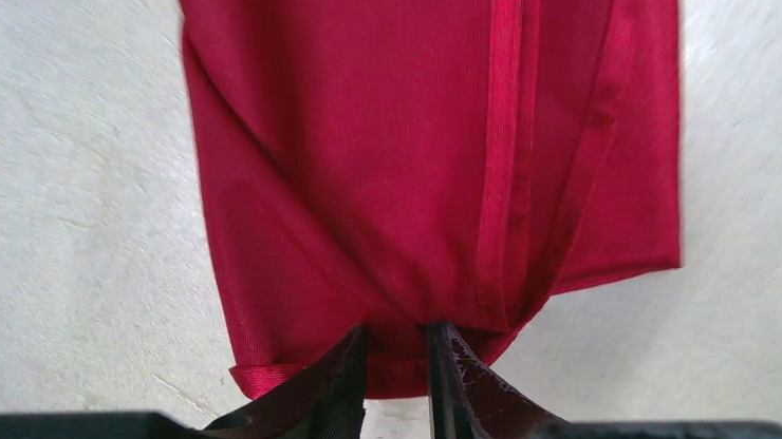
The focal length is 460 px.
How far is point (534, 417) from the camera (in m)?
0.078
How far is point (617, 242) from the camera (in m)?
0.146
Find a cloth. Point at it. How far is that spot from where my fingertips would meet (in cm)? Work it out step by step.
Where the fingertips would meet: at (403, 332), depth ≈ 14.8 cm
Cloth: at (438, 135), depth ≈ 13.5 cm
Ahead = object depth − fingertip depth = 13.5 − 14.8 = -1.3 cm
Right of the fingertips ≈ 1.1 cm
Down from the fingertips ≈ -6.1 cm
Distance = √(ahead² + right² + down²) = √((-1.3)² + 1.1² + (-6.1)²) = 6.3 cm
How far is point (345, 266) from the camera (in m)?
0.145
